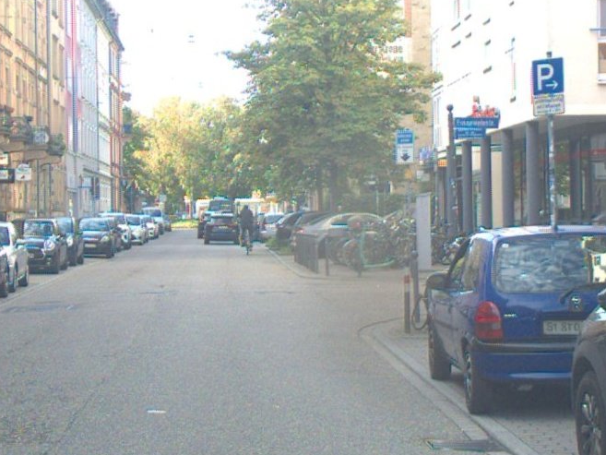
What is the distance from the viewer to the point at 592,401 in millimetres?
8831

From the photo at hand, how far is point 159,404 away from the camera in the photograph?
12.0 meters

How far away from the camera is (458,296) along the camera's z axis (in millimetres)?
12763

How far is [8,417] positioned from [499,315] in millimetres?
3827

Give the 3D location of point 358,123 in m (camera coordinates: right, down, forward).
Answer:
(1.99, -3.60, 53.90)

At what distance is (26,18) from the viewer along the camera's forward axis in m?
69.8

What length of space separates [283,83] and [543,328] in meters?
42.1

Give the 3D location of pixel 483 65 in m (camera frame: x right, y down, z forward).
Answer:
(4.98, -4.25, 41.59)

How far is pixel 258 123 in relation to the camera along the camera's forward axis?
53.8 metres

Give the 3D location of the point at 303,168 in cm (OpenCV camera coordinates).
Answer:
(-2, -249, 6549)

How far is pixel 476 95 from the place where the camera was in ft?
139

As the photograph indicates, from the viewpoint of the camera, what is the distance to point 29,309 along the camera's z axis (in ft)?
83.1

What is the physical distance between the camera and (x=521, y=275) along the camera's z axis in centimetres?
1252

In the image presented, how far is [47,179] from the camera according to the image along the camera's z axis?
256 ft
